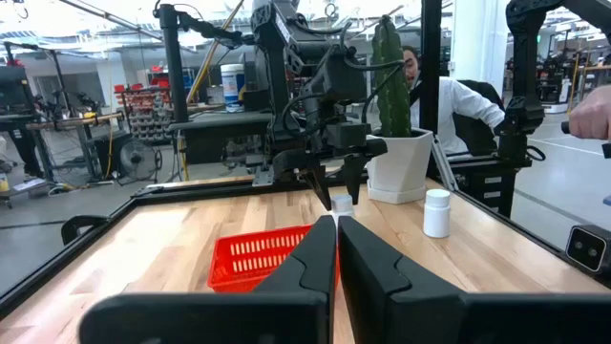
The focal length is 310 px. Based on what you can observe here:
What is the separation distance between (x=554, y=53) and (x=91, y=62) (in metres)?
5.788

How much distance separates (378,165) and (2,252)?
8.760 ft

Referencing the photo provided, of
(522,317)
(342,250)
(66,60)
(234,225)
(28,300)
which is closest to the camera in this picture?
(522,317)

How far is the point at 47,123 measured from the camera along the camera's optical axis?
303.8 cm

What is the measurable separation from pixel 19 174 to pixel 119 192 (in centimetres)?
111.0

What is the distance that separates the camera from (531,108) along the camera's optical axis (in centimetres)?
72.9

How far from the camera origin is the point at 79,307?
38.0 centimetres

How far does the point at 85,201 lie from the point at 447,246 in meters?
3.315

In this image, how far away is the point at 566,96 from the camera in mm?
3969

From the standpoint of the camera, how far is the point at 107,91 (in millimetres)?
3916

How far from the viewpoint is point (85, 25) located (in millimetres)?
3626

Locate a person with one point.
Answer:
[449,96]

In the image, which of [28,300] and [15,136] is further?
[15,136]

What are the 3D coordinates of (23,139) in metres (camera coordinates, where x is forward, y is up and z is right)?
(3.103, 0.363, -2.891)

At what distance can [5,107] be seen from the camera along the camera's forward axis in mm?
2940

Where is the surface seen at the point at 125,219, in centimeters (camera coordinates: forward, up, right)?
(61.8, -8.9, -36.9)

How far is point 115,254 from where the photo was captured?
0.493 metres

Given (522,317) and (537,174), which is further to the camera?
(537,174)
